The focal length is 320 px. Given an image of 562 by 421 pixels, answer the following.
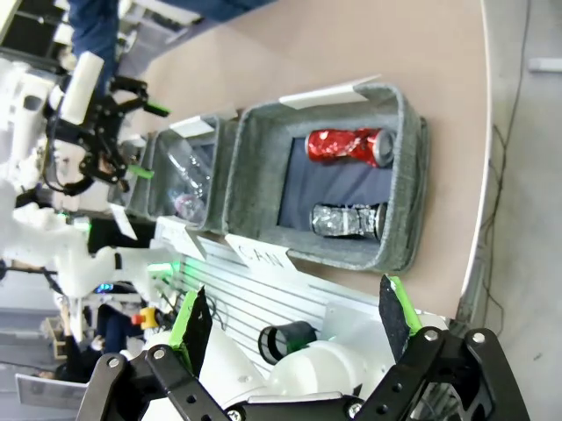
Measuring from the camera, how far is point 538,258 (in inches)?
35.10

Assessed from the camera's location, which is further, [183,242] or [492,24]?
[492,24]

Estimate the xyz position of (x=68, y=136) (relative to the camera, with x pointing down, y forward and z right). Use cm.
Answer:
(-10.2, 33.3, -27.0)

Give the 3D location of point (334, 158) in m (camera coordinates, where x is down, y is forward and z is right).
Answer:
(-0.088, 0.471, 0.079)

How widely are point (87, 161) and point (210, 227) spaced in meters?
0.26

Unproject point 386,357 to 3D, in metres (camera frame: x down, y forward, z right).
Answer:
(0.231, 0.470, 0.173)

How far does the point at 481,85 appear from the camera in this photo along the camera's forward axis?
0.35m

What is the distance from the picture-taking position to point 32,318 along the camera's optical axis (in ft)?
14.00

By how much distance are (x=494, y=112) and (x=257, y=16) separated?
992 millimetres

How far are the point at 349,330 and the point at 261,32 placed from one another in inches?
27.20

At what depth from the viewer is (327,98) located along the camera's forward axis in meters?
0.42

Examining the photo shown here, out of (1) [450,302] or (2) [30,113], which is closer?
(2) [30,113]

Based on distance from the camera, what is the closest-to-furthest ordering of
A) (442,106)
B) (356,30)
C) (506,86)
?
(442,106), (356,30), (506,86)

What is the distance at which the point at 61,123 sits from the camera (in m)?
0.30

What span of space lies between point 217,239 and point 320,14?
0.54 metres

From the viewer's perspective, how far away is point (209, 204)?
0.57 metres

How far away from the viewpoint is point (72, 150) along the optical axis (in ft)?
6.78

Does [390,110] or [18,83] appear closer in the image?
[18,83]

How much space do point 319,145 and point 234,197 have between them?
16.4 cm

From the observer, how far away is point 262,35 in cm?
67.7

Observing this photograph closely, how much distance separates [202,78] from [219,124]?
1.196ft

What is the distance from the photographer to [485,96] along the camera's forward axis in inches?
13.84

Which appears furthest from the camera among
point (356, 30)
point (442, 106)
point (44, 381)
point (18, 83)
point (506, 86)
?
point (506, 86)
